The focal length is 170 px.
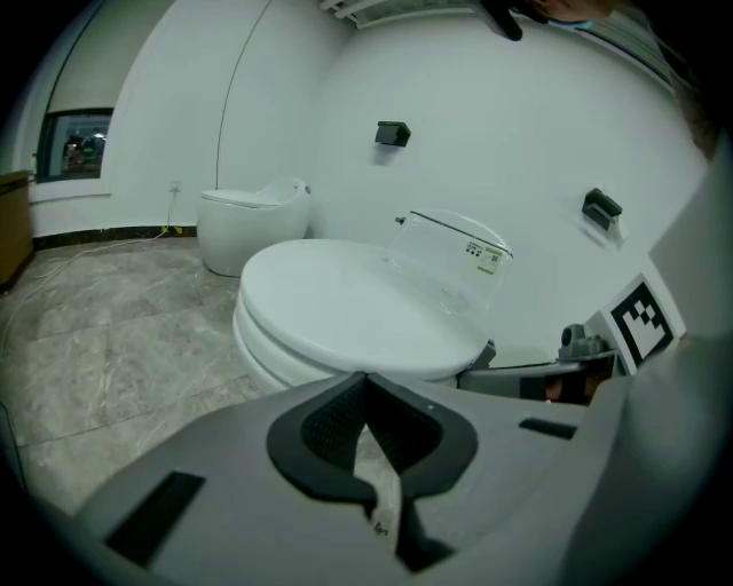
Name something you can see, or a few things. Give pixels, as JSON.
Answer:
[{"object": "lid", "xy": [343, 303]}]

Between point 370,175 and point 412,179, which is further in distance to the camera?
point 370,175

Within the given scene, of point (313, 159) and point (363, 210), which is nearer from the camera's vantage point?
point (363, 210)

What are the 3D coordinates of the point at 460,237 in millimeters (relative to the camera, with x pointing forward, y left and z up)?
(495, -302, 164)

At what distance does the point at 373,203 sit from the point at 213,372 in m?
1.11

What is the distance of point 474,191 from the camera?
68.8cm

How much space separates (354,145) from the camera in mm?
999

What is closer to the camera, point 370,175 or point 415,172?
point 415,172

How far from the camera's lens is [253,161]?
1131 millimetres

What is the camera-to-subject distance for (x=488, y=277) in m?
0.44

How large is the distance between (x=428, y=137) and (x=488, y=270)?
0.85 m

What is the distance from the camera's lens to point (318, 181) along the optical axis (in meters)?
1.20

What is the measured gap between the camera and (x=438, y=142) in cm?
72.9

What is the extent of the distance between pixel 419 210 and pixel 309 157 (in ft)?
4.15

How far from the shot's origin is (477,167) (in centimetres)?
65.7

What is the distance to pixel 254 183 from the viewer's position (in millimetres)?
1245

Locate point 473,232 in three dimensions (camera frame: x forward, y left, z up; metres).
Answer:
(0.475, -0.337, 0.176)

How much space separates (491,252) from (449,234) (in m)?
0.14
